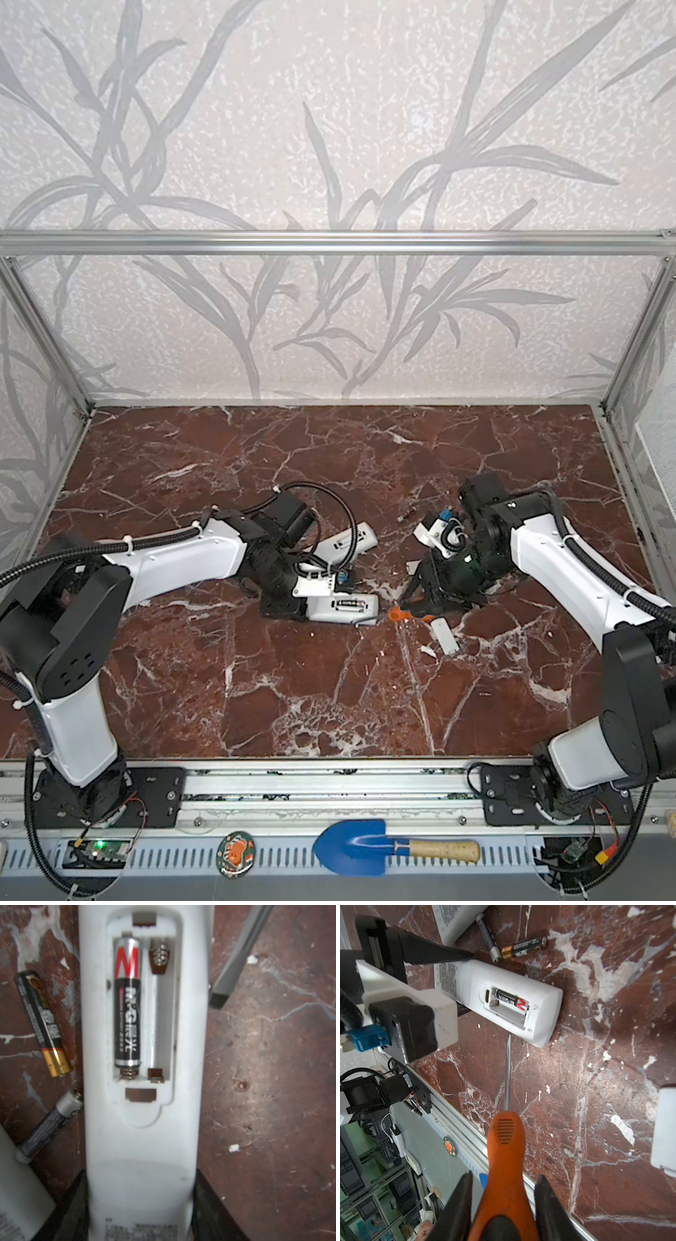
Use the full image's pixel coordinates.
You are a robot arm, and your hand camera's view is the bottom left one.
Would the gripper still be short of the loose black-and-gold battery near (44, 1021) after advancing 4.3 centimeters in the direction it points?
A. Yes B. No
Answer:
B. No
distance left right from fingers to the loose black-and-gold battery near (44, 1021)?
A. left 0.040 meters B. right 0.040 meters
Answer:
A. left 0.040 meters
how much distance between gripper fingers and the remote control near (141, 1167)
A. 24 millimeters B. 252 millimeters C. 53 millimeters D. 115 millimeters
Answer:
A. 24 millimeters
